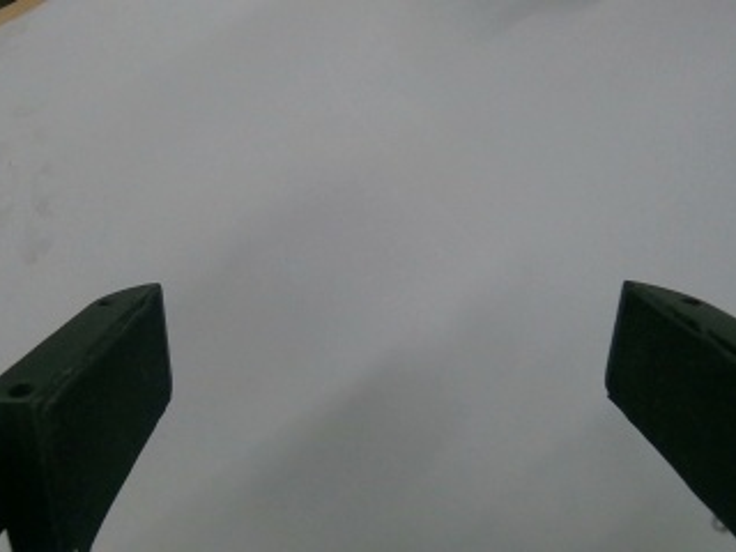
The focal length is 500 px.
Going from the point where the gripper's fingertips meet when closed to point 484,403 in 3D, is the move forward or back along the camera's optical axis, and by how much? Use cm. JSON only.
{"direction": "forward", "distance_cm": 2.8}

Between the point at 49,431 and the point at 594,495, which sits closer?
the point at 49,431

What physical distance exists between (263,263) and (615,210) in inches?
4.63

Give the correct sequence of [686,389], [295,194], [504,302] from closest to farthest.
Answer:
[686,389] → [504,302] → [295,194]

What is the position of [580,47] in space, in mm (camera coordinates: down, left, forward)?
(-91, -84, 204)

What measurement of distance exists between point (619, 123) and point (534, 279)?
0.072 meters

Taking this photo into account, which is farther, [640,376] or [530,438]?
[530,438]

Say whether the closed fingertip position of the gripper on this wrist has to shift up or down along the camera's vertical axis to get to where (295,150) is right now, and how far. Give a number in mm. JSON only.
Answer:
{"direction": "up", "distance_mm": 57}

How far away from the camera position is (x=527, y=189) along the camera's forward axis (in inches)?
6.87

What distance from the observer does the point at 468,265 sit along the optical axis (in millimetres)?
163

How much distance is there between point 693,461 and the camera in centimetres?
8.1

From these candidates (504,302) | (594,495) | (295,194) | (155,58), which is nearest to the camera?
(594,495)

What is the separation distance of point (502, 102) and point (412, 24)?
63mm

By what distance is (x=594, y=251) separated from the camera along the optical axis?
0.160m

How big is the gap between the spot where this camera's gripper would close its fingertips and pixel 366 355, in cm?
4.2

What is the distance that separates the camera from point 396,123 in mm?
197

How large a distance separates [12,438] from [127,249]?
0.138 m

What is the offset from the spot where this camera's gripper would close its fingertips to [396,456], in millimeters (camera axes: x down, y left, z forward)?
(42, -6, 23)

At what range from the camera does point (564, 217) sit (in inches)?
6.59

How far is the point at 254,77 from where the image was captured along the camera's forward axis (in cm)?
22.2

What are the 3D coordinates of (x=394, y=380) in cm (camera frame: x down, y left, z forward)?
(3.1, -0.7, 14.8)

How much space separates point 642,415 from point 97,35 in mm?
297

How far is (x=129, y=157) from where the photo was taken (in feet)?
0.681

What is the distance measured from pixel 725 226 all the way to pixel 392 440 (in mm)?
121

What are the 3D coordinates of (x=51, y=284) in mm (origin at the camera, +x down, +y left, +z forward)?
(3, 119, 180)

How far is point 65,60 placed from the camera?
24.9 cm

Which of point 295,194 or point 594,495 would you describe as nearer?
point 594,495
